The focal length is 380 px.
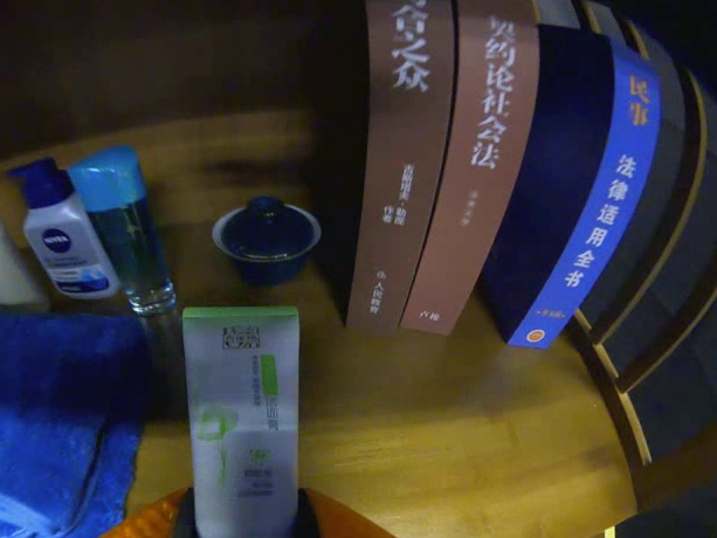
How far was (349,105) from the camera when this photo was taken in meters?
0.294

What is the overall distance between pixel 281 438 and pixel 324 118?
0.922 ft

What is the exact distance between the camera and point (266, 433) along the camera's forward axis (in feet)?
0.353

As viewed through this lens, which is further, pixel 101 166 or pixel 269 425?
pixel 101 166

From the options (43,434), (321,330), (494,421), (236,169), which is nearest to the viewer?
(43,434)

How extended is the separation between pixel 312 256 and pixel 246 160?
0.367 feet

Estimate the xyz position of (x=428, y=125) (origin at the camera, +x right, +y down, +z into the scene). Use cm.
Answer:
(3.5, -7.4, 16.0)

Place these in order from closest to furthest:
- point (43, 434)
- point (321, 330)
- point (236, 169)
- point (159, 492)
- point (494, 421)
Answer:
point (43, 434), point (159, 492), point (494, 421), point (321, 330), point (236, 169)

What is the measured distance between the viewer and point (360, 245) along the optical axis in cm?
20.6

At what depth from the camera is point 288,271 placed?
0.264 metres

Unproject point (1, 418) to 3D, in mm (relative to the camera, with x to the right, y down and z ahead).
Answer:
(-153, 68, 100)

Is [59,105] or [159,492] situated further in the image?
[59,105]

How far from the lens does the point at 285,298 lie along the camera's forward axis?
27.1 centimetres

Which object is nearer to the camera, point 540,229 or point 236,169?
point 540,229

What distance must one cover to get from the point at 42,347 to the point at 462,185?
0.747 ft

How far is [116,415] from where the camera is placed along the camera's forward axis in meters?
0.150

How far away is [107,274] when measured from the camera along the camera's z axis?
232 millimetres

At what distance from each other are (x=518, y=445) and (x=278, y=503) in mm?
162

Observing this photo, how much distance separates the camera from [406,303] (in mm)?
247

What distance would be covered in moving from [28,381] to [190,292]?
152 millimetres

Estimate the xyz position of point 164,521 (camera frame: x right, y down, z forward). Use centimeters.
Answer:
(-5.7, 9.1, 8.4)

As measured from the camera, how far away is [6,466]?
8.3 cm

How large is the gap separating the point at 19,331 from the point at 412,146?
0.223 meters
